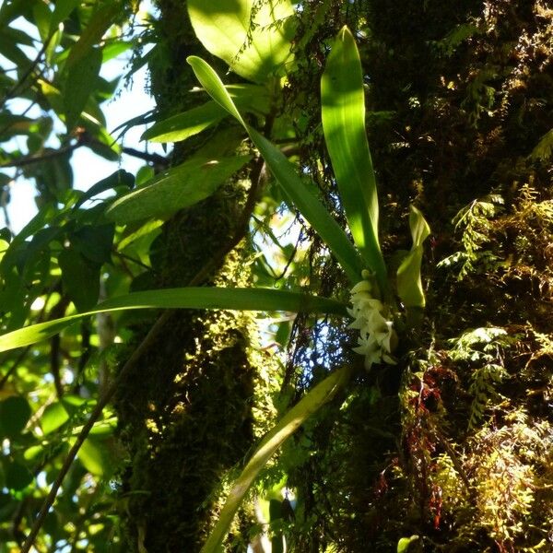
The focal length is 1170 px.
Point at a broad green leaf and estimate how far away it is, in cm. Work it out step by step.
Position in the image: (352, 147)
Edges: (339, 32), (382, 288)
Apparent span = sqrt((382 - 339)^2 + (288 - 32)^2) = 260 px
Physical span: about 22.0 cm
Distance from the camera = focal length * physical span / apparent span = 1170 * 22.0 / 260 = 99.0 cm
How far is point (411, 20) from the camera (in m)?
1.124
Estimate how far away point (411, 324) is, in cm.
98.0
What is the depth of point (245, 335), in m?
1.467
